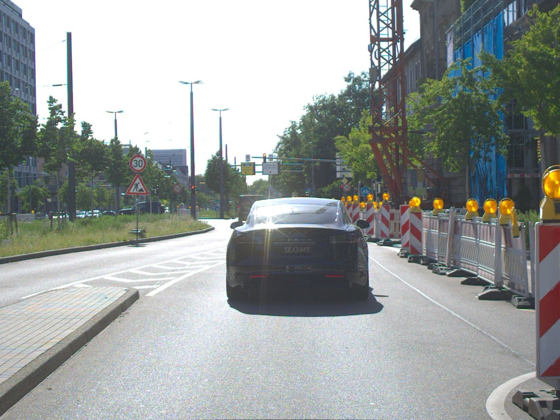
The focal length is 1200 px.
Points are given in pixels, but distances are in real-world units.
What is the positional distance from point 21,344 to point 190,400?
9.28 feet

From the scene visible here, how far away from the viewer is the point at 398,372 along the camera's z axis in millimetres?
10070

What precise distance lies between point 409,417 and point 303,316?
6438 millimetres

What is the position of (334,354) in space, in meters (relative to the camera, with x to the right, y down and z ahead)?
(0.51, 1.34, 11.21)

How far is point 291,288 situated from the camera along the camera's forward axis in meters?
15.9

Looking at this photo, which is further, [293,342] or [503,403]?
[293,342]

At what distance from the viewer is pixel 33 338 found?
11.5 metres

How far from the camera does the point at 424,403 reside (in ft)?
27.8

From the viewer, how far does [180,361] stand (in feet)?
35.4

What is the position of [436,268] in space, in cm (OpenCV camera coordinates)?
(313, 115, 2388)

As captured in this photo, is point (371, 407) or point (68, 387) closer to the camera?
point (371, 407)

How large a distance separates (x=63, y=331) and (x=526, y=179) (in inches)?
1698

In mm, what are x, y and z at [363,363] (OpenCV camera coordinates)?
(736, 1339, 10534)

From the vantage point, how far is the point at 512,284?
17.1m

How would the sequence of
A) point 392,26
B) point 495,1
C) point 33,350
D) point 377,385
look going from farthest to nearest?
1. point 495,1
2. point 392,26
3. point 33,350
4. point 377,385

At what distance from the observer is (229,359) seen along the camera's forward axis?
35.5 feet

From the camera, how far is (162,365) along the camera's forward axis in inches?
413

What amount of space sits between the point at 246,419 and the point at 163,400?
913mm

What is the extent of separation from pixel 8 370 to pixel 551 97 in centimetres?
2342

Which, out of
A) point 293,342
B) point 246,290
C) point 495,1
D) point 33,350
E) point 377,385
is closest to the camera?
point 377,385

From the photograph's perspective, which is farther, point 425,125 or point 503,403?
point 425,125

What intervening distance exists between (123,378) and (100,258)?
18.0 meters

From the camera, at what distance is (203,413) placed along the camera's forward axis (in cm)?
815
